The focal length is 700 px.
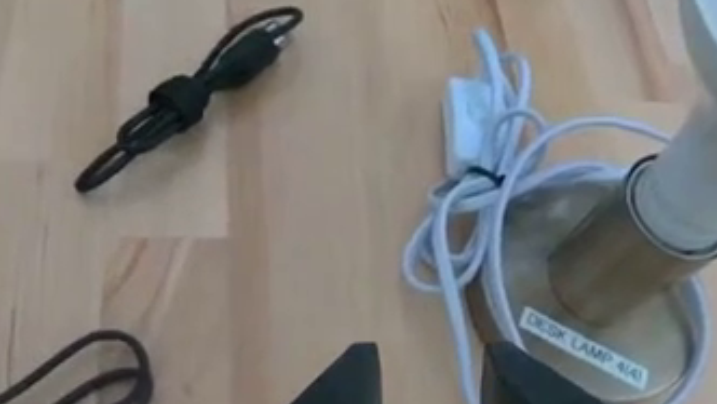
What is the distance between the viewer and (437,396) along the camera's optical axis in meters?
0.261

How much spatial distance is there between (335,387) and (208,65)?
0.816 ft

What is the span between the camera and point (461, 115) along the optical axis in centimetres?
30.3

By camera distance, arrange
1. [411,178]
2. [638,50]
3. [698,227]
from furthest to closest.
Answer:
[638,50]
[411,178]
[698,227]

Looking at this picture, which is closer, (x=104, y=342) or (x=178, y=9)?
(x=104, y=342)

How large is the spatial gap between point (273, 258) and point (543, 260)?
0.108 metres

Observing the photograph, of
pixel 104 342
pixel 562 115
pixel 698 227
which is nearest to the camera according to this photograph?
pixel 698 227

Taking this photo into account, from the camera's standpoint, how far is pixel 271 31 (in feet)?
1.046

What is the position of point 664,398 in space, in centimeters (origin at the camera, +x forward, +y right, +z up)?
(26.6, 11.9, -7.7)

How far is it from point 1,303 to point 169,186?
0.248 ft

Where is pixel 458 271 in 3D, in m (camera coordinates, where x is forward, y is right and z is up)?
(0.268, 0.039, -0.027)

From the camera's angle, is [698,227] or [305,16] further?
[305,16]

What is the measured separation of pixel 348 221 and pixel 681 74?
207 mm

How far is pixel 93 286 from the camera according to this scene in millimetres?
259

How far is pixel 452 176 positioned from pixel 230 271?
0.324 feet

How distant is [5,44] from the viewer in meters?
0.305

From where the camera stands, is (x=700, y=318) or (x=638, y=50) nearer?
(x=700, y=318)

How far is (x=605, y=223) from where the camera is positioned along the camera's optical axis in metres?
0.242

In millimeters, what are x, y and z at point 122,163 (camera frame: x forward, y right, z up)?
(278, -93, 15)

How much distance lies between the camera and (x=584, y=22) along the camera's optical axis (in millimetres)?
378

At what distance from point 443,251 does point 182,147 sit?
0.392 feet

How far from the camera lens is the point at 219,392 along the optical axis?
24.8cm

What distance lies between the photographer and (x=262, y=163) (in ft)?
0.979
